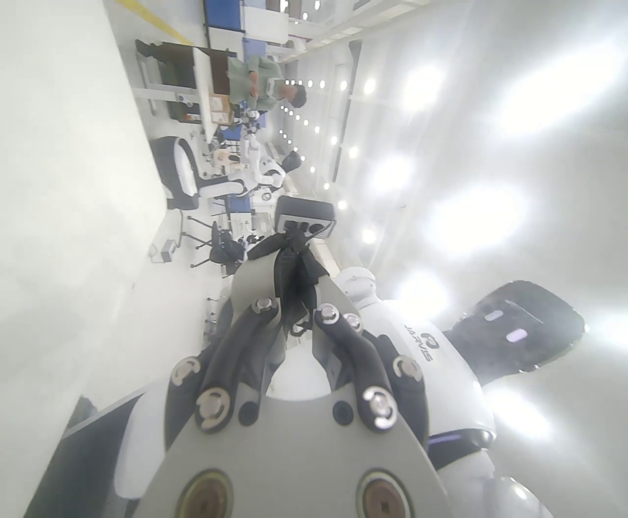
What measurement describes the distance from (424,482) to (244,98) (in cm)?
271.4

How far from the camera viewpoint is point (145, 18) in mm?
2096

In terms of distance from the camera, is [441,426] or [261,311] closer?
[261,311]

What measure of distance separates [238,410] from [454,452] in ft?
1.421

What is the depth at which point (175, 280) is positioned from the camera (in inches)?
98.00

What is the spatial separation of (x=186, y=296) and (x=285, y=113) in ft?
23.610

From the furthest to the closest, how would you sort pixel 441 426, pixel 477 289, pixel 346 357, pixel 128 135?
pixel 477 289, pixel 128 135, pixel 441 426, pixel 346 357

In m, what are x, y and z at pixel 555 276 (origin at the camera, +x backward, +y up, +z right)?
(-2.129, -0.189, 2.465)

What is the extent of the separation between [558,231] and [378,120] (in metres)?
3.616

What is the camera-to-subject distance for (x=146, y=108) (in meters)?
2.151

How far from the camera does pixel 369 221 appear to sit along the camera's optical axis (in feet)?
16.472

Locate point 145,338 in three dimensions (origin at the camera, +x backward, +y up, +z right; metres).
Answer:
(-1.739, -0.642, -1.242)

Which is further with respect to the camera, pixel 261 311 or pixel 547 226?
pixel 547 226

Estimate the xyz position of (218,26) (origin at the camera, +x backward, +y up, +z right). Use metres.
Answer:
(-4.113, 4.349, -1.571)

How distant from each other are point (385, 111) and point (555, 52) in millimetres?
2650

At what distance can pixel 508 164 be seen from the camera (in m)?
2.294

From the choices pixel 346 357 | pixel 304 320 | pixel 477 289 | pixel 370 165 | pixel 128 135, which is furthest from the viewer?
pixel 370 165

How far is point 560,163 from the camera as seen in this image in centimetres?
193.1

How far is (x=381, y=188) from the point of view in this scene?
4481 millimetres

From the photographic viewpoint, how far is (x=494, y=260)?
8.589 ft

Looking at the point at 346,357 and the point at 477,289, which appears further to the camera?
the point at 477,289

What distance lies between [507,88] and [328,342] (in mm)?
3359

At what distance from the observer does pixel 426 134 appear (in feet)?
10.670
